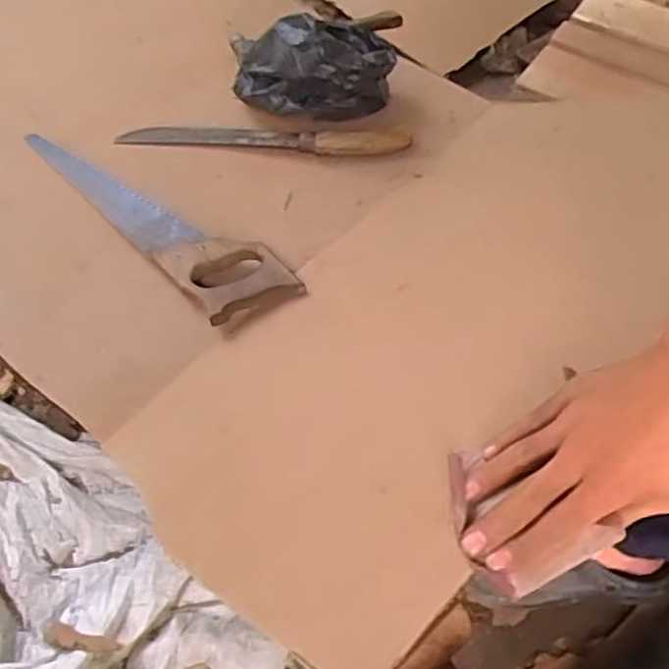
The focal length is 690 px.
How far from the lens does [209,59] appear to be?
0.96 meters

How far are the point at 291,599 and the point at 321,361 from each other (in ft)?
0.76

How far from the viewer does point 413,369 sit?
1.856ft

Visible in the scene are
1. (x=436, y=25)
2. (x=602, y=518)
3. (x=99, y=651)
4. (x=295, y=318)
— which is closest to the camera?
(x=602, y=518)

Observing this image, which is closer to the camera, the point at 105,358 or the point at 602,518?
the point at 602,518

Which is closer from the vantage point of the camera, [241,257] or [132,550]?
[241,257]

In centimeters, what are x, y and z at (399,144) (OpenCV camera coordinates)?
(7.7, -22.5, 81.5)

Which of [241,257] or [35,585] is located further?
[35,585]

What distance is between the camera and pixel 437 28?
62.15 inches

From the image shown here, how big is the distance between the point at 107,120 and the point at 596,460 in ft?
2.51

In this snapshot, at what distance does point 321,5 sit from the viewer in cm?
150.0

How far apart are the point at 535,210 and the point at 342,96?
276mm

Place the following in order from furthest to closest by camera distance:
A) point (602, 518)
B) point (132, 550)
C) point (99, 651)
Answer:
point (132, 550) > point (99, 651) > point (602, 518)

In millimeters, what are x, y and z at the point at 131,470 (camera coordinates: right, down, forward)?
(-173, 116, 587)

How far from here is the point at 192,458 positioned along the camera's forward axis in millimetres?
569

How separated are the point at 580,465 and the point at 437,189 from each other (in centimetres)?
44.3

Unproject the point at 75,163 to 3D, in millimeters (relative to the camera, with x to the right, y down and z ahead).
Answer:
(-309, -204, 821)

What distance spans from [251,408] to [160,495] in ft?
0.34

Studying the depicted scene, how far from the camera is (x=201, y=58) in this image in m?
0.96

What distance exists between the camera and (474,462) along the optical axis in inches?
17.35

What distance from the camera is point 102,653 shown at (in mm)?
788

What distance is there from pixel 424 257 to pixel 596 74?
534 mm

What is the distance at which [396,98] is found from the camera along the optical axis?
2.767 ft
